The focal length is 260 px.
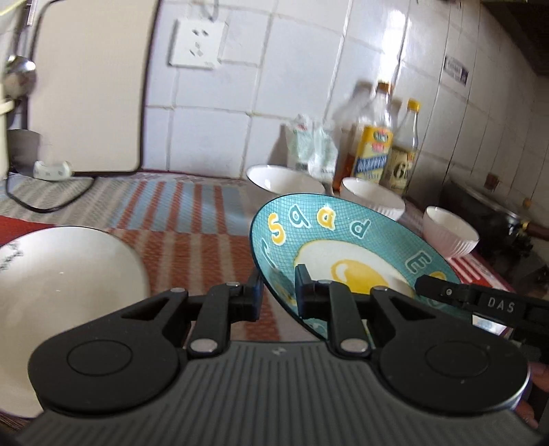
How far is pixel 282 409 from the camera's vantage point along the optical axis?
0.04m

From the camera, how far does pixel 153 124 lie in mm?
423

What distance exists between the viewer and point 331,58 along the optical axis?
0.44 metres

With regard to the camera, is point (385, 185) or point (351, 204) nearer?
point (351, 204)

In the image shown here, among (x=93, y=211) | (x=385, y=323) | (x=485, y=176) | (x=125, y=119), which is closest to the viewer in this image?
(x=385, y=323)

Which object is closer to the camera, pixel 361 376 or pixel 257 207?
pixel 361 376

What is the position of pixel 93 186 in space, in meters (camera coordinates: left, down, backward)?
(0.319, -0.045, -0.361)

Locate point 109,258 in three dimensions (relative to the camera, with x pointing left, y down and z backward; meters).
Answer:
(0.156, 0.043, -0.198)

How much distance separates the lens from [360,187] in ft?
1.51

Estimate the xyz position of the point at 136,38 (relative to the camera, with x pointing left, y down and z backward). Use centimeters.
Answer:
(23.8, -29.4, -31.1)

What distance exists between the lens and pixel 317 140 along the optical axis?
0.50 metres

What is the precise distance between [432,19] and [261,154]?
0.57 metres

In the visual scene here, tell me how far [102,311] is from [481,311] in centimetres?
29.8

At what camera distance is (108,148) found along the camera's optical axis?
37.4 cm

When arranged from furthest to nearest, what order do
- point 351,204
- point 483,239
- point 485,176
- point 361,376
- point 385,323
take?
point 485,176
point 483,239
point 351,204
point 385,323
point 361,376

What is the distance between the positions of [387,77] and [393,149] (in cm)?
16.8

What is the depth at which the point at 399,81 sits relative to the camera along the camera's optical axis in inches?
19.39

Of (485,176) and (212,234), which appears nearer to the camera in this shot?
(212,234)

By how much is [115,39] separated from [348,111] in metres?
0.49

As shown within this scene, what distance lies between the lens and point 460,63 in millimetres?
490

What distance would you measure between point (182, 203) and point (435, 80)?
2.170 feet

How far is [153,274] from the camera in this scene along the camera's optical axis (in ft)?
0.77

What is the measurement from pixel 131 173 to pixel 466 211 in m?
0.72
